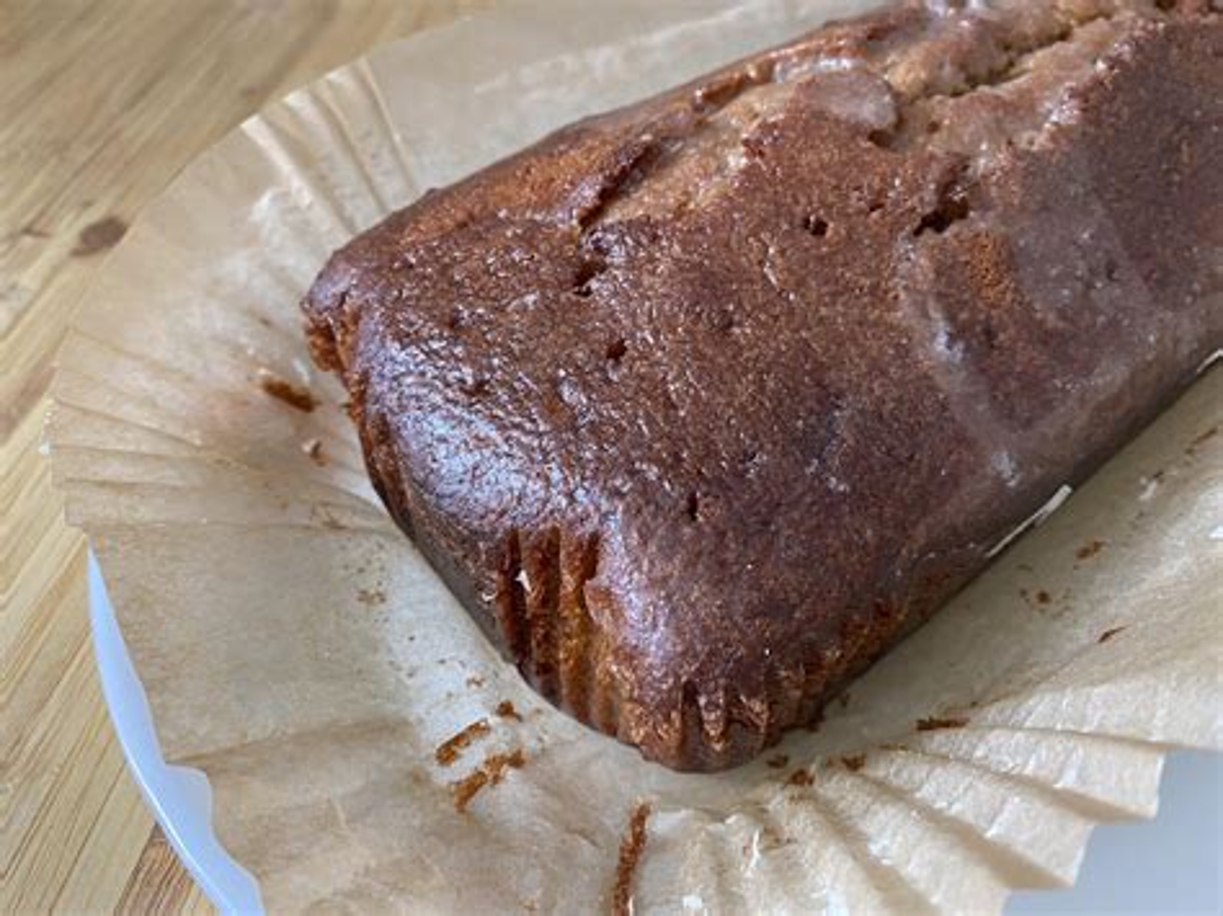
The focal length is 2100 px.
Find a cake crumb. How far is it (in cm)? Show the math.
Position in the image: (486, 777)
Edge pixels: (455, 801), (519, 752)
Apparent size = √((519 - 455)² + (801 - 752)²) = 81 px
True size ≈ 1.6 cm
Distance = focal length · true size / apparent size = 2100 · 1.6 / 81 = 41.5 cm
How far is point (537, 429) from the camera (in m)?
0.41
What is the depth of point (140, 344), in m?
0.48
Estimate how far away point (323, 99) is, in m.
0.55
